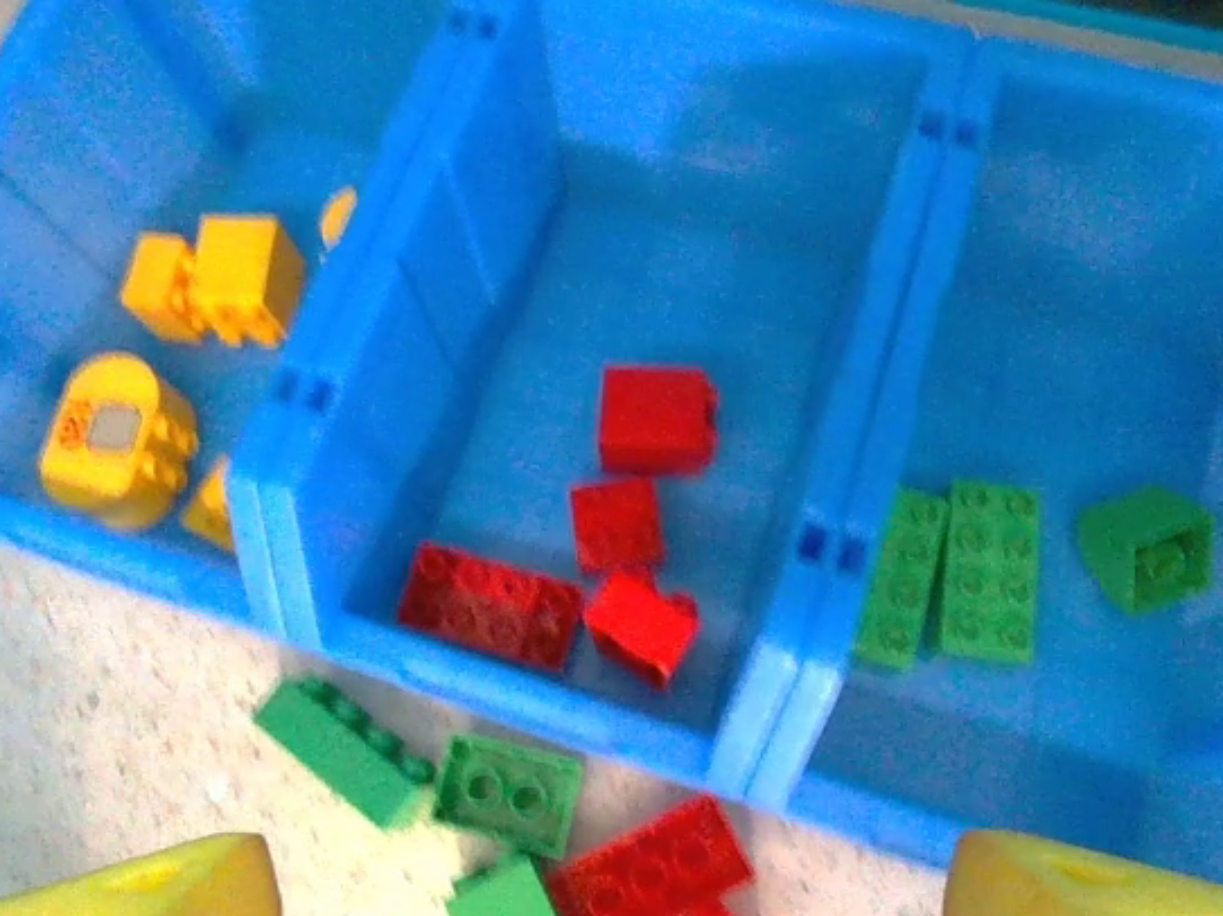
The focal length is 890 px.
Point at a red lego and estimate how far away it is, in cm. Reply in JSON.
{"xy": [671, 867], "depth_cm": 29.4}
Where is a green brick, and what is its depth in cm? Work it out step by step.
Location: (305, 716)
Edge pixels: (277, 691), (423, 809)
Size in pixels = √((423 − 277)² + (809 − 691)²) = 188 px
True size ≈ 6.5 cm
Depth = focal length × true size ÷ size in pixels = 890 × 6.5 ÷ 188 = 30.8 cm
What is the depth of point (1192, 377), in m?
0.339
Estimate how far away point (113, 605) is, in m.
0.355
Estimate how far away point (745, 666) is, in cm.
23.7
